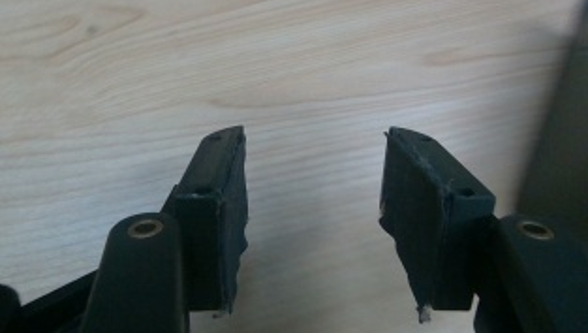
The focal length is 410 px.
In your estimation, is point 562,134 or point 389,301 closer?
point 389,301

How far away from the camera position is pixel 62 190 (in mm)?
129

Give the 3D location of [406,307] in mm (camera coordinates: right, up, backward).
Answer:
(34, -43, -127)

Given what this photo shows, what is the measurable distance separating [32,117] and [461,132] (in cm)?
15.7

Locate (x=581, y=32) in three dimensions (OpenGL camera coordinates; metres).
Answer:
(0.133, 0.062, -0.190)

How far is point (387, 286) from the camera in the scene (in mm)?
129

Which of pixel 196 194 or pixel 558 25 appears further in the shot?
pixel 558 25

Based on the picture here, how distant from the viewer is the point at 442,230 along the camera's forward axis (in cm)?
7.6

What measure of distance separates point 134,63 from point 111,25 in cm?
2.2

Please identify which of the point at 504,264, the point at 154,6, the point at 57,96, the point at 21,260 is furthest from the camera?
the point at 154,6

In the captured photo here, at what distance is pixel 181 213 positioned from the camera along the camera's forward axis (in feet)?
0.25

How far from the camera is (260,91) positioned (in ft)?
0.51

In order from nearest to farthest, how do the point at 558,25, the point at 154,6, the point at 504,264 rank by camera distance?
the point at 504,264
the point at 154,6
the point at 558,25

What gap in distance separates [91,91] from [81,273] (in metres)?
0.07

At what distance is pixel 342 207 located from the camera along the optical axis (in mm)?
139

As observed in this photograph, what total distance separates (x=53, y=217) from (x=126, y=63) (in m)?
0.06

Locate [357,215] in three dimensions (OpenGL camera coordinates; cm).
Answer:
(2.1, -1.6, -13.8)

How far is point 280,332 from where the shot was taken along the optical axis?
0.12 meters

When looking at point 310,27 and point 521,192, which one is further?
point 310,27

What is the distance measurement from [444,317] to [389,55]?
10.2 centimetres

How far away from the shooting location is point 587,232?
146mm

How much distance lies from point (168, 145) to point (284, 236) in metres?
0.05

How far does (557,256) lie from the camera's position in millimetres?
66
